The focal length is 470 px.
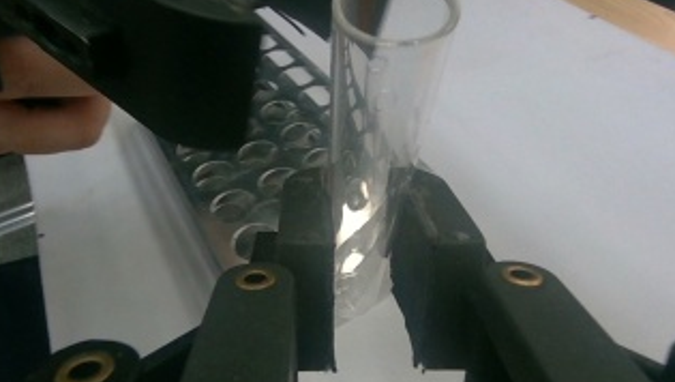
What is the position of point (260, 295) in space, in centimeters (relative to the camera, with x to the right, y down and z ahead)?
(-1.1, 1.5, 6.8)

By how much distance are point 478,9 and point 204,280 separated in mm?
366

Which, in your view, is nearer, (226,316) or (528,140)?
(226,316)

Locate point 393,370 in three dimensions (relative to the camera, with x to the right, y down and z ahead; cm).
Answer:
(2.7, 8.7, 22.3)

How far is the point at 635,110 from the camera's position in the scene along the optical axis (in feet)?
1.133

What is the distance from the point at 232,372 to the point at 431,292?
3.8 centimetres

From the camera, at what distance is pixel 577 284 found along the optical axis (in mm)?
250

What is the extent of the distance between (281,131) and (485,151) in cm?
15.8

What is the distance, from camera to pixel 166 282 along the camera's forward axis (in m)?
0.265

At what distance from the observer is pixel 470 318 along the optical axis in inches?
3.04

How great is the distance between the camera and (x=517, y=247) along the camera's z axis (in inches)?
10.57

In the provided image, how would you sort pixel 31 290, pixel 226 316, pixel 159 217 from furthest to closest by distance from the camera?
pixel 31 290
pixel 159 217
pixel 226 316

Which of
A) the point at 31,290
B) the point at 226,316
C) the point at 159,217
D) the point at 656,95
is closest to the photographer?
the point at 226,316

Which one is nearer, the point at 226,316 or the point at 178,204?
the point at 226,316

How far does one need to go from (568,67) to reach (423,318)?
0.374 metres

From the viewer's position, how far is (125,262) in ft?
0.903

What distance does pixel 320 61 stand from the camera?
41.0cm

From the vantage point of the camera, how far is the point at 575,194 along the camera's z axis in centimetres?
29.4

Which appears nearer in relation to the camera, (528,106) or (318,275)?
(318,275)

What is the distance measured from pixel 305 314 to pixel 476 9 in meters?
0.451

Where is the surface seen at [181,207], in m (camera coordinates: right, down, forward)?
(-0.103, 0.011, 0.305)

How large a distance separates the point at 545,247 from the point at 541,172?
6.2cm

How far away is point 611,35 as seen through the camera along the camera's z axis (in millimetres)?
417
